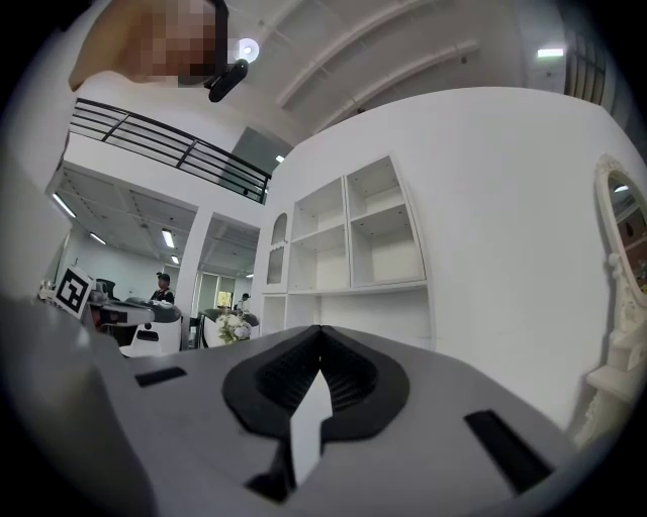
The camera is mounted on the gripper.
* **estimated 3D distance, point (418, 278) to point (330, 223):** 0.762 m
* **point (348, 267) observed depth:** 0.642 m
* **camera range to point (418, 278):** 0.456 m
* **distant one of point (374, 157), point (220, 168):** Point (220, 168)
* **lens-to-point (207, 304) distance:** 5.215 m
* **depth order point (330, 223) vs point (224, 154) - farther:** Point (224, 154)
